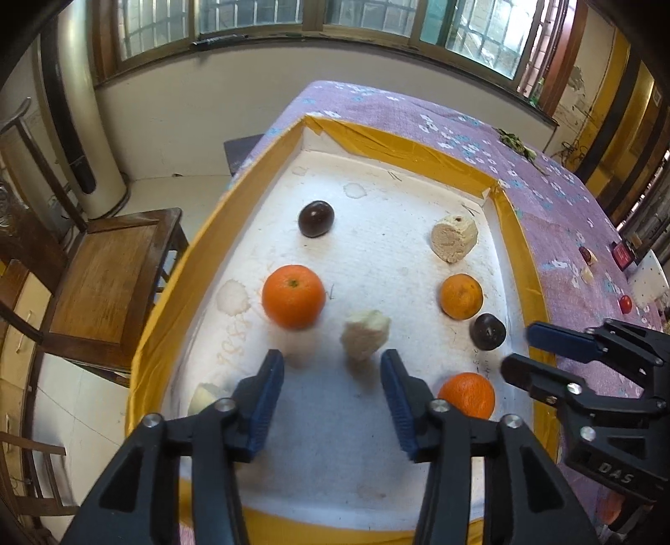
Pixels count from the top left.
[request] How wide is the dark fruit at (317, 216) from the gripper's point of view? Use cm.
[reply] About 2.7 centimeters.
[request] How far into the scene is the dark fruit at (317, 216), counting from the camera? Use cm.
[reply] About 17.1 centimeters.
